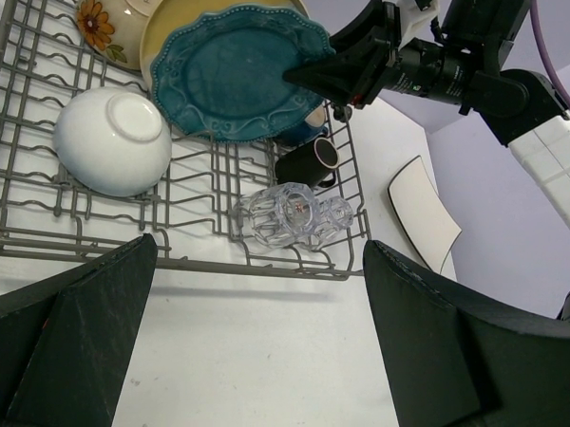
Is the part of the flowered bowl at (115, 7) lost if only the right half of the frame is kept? Yes
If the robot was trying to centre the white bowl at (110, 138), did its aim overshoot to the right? Yes
